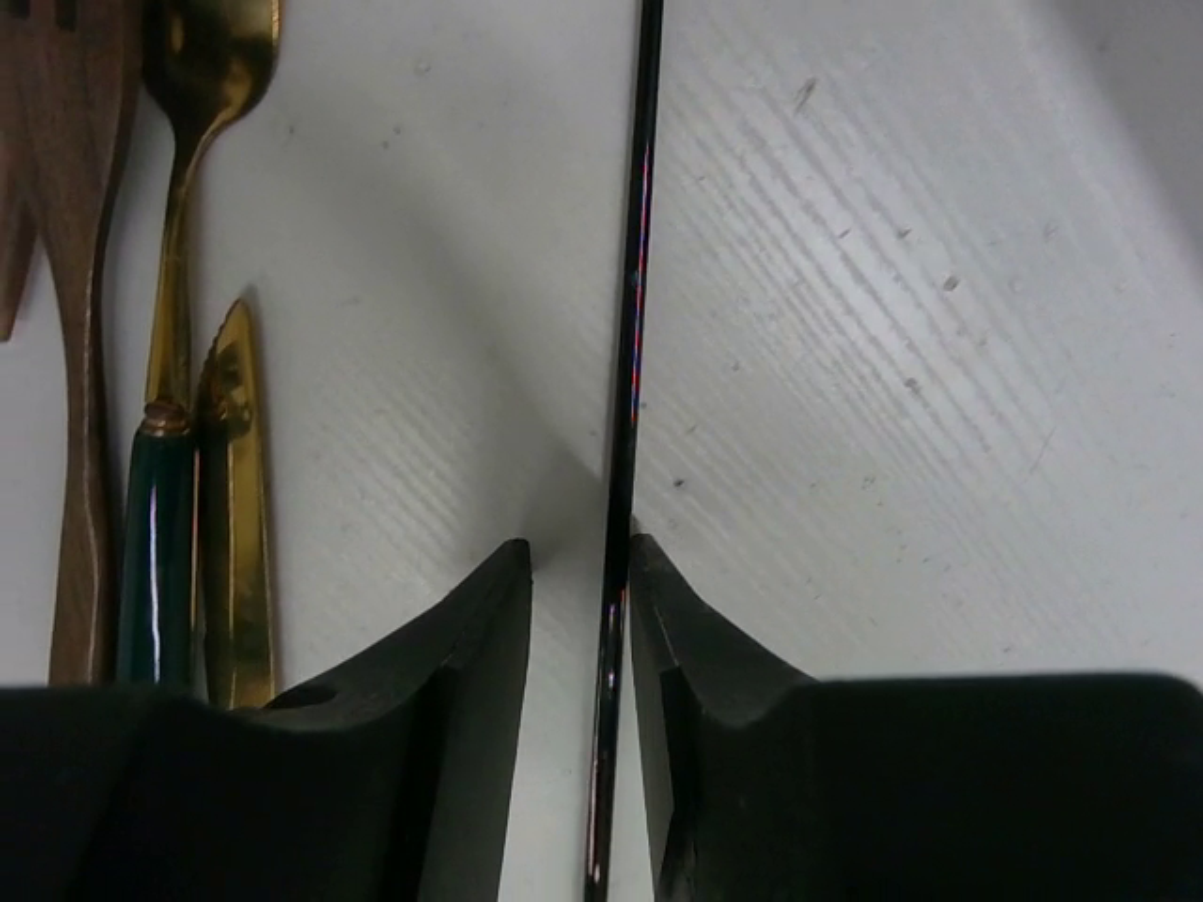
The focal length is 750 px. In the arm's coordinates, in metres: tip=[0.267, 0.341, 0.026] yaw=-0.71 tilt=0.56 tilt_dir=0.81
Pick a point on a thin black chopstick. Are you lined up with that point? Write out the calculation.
Thin black chopstick: pixel (630, 280)
Where the gripper would land: (579, 549)
Gap right in the image ≈ 0.011 m
Gap up in the image ≈ 0.053 m
Image right, in the arm's axes = (cos(yaw), sin(yaw)) = (cos(-0.71), sin(-0.71)) = (0.758, -0.652)
Image up, in the arm's axes = (-sin(yaw), cos(yaw)) = (0.652, 0.758)
Move = gap right · image right + gap up · image up = 0.011 · (0.758, -0.652) + 0.053 · (0.652, 0.758) = (0.043, 0.033) m
Goal = tip + move = (0.267, 0.341) + (0.043, 0.033) = (0.310, 0.374) m
Length of the move = √(0.043² + 0.033²) = 0.054 m
Lined up (within 0.02 m)? 0.054 ≥ 0.02, so no
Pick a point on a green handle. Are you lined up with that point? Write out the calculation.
Green handle: pixel (158, 545)
Where the gripper would land: (579, 549)
Gap right in the image ≈ -0.080 m
Gap up in the image ≈ 0.007 m
Image right, in the arm's axes = (cos(yaw), sin(yaw)) = (cos(-0.71), sin(-0.71)) = (0.758, -0.652)
Image up, in the arm's axes = (-sin(yaw), cos(yaw)) = (0.652, 0.758)
Move = gap right · image right + gap up · image up = -0.080 · (0.758, -0.652) + 0.007 · (0.652, 0.758) = (-0.056, 0.057) m
Goal = tip + move = (0.267, 0.341) + (-0.056, 0.057) = (0.211, 0.398) m
Length of the move = √((-0.056)² + 0.057²) = 0.080 m
Lined up (within 0.02 m)? 0.080 ≥ 0.02, so no
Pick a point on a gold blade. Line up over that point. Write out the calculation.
Gold blade: pixel (235, 491)
Where the gripper would land: (579, 549)
Gap right in the image ≈ -0.066 m
Gap up in the image ≈ 0.015 m
Image right, in the arm's axes = (cos(yaw), sin(yaw)) = (cos(-0.71), sin(-0.71)) = (0.758, -0.652)
Image up, in the arm's axes = (-sin(yaw), cos(yaw)) = (0.652, 0.758)
Move = gap right · image right + gap up · image up = -0.066 · (0.758, -0.652) + 0.015 · (0.652, 0.758) = (-0.040, 0.054) m
Goal = tip + move = (0.267, 0.341) + (-0.040, 0.054) = (0.227, 0.395) m
Length of the move = √((-0.040)² + 0.054²) = 0.067 m
Lined up before moving (within 0.02 m)? 0.067 ≥ 0.02, so no
